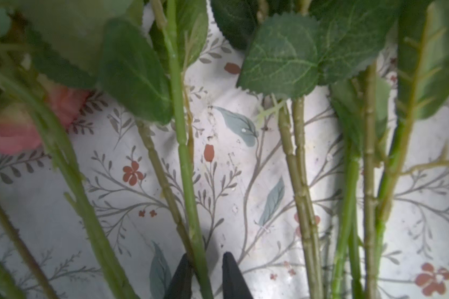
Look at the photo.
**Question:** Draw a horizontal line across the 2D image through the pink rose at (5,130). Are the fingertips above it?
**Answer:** no

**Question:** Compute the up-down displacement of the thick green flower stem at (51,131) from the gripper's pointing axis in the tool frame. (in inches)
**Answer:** 2.5 inches up

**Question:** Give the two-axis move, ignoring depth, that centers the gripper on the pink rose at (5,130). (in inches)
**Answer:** 3.8 inches to the left / 2.4 inches up

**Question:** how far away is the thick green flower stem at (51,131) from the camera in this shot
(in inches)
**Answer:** 3.1 inches

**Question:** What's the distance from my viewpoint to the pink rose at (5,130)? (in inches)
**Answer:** 3.4 inches

